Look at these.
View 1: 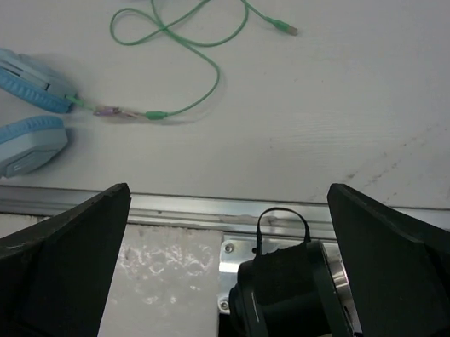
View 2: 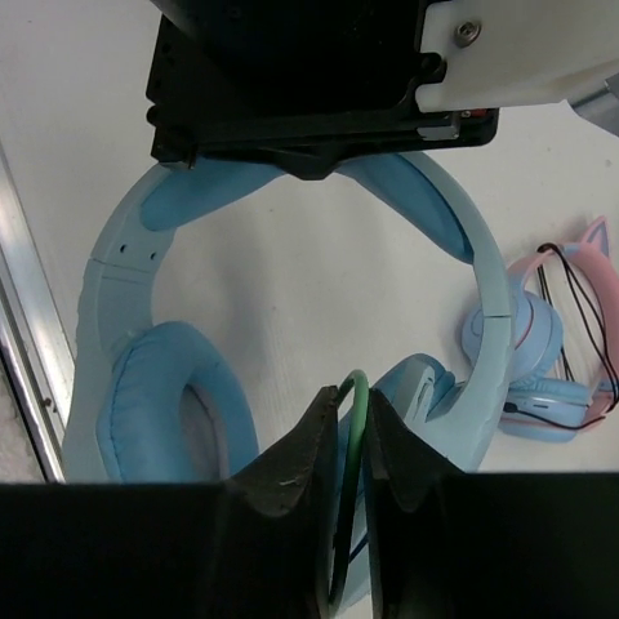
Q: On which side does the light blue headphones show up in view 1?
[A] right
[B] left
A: [B]
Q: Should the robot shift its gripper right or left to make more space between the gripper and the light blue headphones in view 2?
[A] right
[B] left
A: [A]
